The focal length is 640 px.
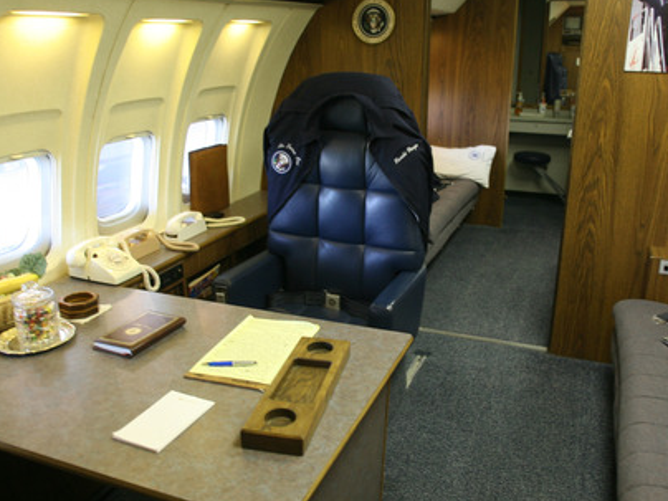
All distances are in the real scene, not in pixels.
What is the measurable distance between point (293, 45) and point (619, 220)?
251 cm

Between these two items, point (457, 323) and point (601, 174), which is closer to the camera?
point (601, 174)

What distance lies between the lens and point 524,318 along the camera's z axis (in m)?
4.49

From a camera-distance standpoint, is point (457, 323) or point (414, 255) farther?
point (457, 323)

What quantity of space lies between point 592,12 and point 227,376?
9.01 ft

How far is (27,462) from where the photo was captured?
7.71 feet

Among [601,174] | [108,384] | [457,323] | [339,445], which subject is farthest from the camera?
[457,323]

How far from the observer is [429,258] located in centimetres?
520

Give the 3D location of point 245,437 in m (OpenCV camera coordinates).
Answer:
(-0.23, 0.48, 1.61)

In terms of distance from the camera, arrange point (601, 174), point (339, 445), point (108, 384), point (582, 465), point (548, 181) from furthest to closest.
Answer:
point (548, 181) → point (601, 174) → point (582, 465) → point (108, 384) → point (339, 445)

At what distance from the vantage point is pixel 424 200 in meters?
3.10

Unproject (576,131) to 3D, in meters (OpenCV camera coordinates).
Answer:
(1.35, -0.66, 3.56)

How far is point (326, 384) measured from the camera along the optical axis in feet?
5.94

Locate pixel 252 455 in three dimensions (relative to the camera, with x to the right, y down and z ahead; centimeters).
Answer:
(-21, 52, 160)

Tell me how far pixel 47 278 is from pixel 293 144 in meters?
1.32

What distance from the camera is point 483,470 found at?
285 centimetres

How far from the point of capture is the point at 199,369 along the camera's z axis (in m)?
2.01

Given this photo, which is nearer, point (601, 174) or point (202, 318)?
point (202, 318)

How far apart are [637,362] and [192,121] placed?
2.86 meters

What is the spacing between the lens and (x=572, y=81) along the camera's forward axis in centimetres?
816

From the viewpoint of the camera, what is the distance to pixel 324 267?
3.33m

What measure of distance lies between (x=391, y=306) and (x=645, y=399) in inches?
43.1

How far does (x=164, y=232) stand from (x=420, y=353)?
5.60 ft
